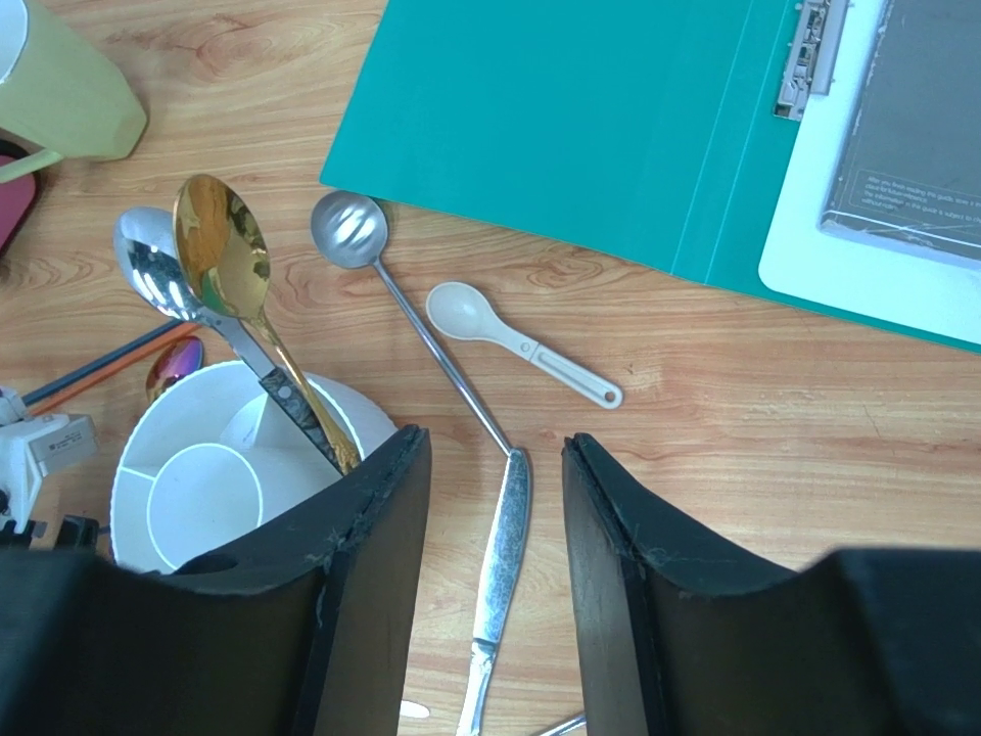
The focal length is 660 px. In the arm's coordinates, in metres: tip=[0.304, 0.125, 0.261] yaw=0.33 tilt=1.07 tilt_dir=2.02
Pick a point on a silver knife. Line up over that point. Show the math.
Silver knife: at (507, 540)
Going straight down, the gripper lands at: (596, 467)
Offset right in the picture ≈ -0.053 m
Offset up in the picture ≈ -0.042 m
Picture right, in the arm's axes = (cos(yaw), sin(yaw)) = (cos(0.33), sin(0.33)) = (0.946, 0.324)
Picture up, in the arm's axes = (-sin(yaw), cos(yaw)) = (-0.324, 0.946)
Move = offset right * picture right + offset up * picture up = -0.053 * (0.946, 0.324) + (-0.042) * (-0.324, 0.946) = (-0.037, -0.057) m
New position = tip + move = (0.304, 0.125) + (-0.037, -0.057) = (0.267, 0.068) m
Distance to move = sqrt((-0.037)^2 + (-0.057)^2) = 0.068 m
Lined up before moving (within 0.02 m)? 0.068 >= 0.02, so no
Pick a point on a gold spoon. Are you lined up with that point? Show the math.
Gold spoon: at (216, 228)
Going straight down, the gripper lands at: (596, 467)
Offset right in the picture ≈ -0.142 m
Offset up in the picture ≈ 0.098 m
Picture right, in the arm's axes = (cos(yaw), sin(yaw)) = (cos(0.33), sin(0.33)) = (0.946, 0.324)
Picture up, in the arm's axes = (-sin(yaw), cos(yaw)) = (-0.324, 0.946)
Move = offset right * picture right + offset up * picture up = -0.142 * (0.946, 0.324) + 0.098 * (-0.324, 0.946) = (-0.166, 0.047) m
New position = tip + move = (0.304, 0.125) + (-0.166, 0.047) = (0.138, 0.172) m
Distance to move = sqrt((-0.166)^2 + 0.047^2) = 0.173 m
Lined up (within 0.02 m)? 0.173 >= 0.02, so no
